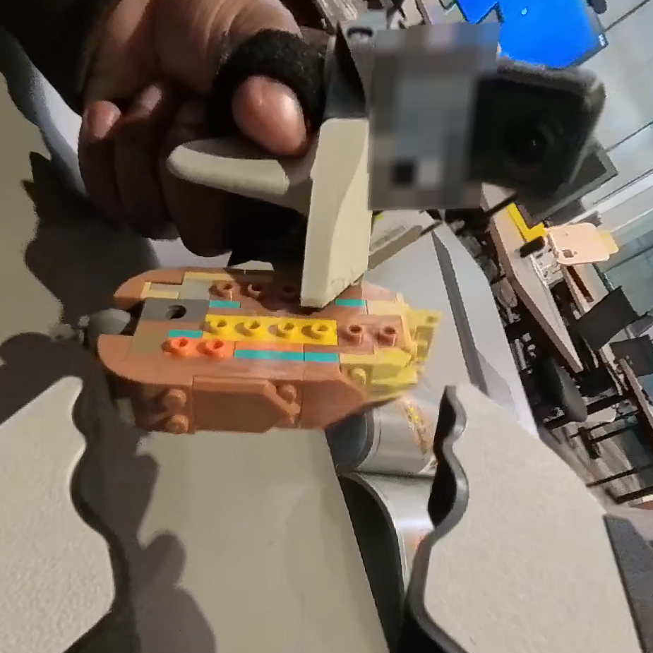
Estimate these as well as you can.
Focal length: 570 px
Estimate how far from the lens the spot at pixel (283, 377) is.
Around 12 cm
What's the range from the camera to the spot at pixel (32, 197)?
Around 23 cm
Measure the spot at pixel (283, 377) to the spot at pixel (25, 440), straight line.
Around 5 cm
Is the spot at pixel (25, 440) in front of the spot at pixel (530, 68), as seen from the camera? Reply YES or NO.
YES
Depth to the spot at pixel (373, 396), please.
Around 14 cm
